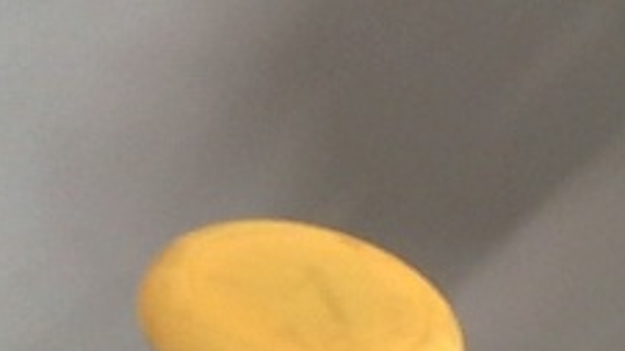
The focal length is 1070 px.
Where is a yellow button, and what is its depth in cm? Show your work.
Position in the image: (300, 327)
Endpoints: (145, 327), (457, 327)
Apparent size = 457 - 145 = 312 px
Actual size ≈ 3.6 cm
Depth = focal length · actual size / apparent size = 1070 · 3.6 / 312 = 12.3 cm
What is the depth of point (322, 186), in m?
0.24
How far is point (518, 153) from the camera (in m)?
0.24
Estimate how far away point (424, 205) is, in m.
0.24
